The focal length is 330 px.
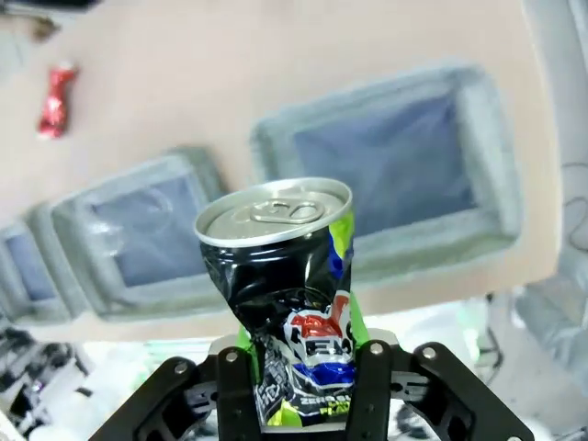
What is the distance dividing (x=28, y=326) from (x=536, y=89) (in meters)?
1.008

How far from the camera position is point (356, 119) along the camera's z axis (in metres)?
0.393

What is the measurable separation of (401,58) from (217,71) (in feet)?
0.785

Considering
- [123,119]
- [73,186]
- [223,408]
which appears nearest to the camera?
[223,408]

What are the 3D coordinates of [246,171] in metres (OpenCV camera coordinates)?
(-0.061, -0.080, 0.447)

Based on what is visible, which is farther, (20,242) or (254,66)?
(20,242)

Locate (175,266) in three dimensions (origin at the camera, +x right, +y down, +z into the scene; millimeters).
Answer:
(-185, 58, 514)

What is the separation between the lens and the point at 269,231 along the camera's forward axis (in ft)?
0.391

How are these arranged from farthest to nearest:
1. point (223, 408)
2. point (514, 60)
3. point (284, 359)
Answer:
point (514, 60) > point (284, 359) > point (223, 408)

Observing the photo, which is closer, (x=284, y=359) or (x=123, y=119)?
(x=284, y=359)

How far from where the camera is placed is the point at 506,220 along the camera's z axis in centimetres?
34.2

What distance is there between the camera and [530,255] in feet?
1.387

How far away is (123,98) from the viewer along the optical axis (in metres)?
0.434

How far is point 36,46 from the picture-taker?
416 mm

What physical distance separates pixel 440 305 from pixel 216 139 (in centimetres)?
40.9

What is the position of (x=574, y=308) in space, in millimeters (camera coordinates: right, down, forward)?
(1465, 402, 1261)

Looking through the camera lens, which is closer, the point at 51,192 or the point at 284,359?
the point at 284,359

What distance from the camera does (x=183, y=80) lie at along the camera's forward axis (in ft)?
1.359

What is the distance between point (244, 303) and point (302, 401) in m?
0.043

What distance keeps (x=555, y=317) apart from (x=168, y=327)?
174.6 centimetres

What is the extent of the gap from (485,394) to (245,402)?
0.247 ft

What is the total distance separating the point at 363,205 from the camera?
432mm

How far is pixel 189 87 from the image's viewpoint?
1.367 ft
